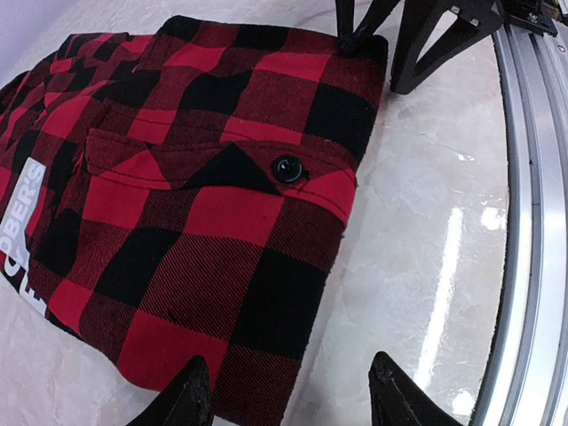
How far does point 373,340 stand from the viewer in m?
0.14

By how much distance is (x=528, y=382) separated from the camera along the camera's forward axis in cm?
11.1

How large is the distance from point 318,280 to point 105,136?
14.9 centimetres

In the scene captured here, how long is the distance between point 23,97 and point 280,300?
399 millimetres

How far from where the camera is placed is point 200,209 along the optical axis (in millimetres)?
136

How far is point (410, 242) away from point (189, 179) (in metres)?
0.12

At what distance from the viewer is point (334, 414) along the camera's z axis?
4.95 inches

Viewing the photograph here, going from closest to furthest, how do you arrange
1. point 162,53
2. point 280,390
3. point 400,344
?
point 280,390 < point 400,344 < point 162,53

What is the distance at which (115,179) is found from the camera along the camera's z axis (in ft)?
0.51

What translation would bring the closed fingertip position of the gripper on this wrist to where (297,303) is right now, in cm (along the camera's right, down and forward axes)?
(0.4, -1.4, 3.0)

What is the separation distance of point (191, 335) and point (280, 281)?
0.139ft

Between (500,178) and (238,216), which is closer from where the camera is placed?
(238,216)

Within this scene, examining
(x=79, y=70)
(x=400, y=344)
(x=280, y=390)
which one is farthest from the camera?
(x=79, y=70)

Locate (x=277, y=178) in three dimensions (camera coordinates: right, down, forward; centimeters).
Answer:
(-0.3, -1.5, 13.5)

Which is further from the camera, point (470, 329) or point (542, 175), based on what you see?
point (542, 175)

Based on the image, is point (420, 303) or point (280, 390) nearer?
point (280, 390)

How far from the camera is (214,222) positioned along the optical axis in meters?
0.13

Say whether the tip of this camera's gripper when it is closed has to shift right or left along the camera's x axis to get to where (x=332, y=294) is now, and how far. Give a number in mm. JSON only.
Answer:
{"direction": "right", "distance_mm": 22}

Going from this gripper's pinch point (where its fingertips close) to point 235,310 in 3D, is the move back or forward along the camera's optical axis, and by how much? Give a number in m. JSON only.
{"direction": "forward", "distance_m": 0.024}

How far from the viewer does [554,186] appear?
5.95 inches

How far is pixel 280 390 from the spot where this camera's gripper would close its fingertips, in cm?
2.8

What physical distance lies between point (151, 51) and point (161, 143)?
0.10 metres

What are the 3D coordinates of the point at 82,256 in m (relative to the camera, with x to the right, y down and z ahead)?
(-0.110, 0.024, 0.145)

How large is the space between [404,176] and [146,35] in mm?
284

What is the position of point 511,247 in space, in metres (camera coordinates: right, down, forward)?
(0.127, 0.019, 0.144)

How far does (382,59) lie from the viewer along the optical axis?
18.1cm

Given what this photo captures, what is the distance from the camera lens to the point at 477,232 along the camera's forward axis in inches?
5.94
